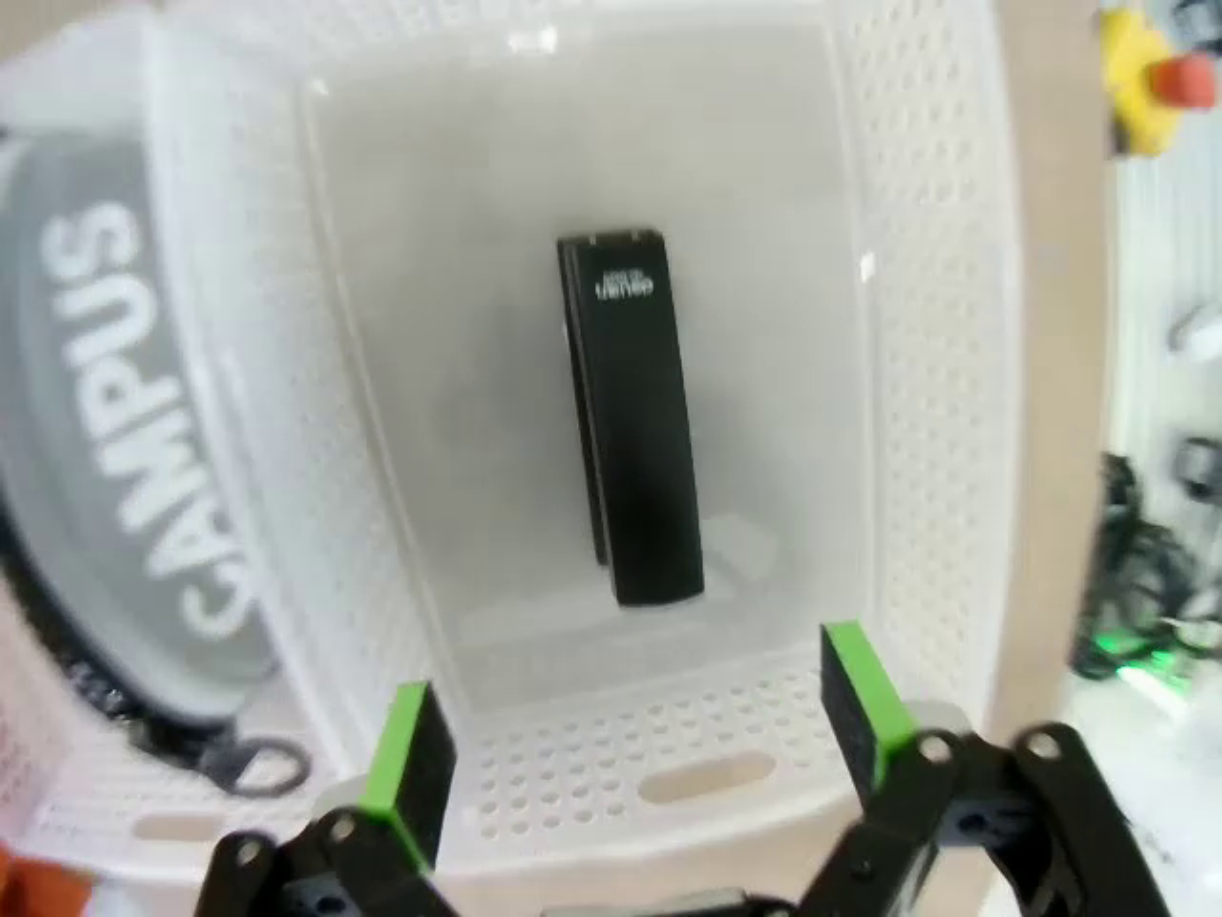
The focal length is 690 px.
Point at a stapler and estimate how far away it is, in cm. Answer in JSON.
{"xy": [631, 411], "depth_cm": 19.7}
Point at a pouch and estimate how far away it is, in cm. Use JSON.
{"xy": [117, 419], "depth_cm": 17.7}
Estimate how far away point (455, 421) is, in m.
0.24
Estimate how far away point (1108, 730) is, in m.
0.48
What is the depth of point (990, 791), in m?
0.09
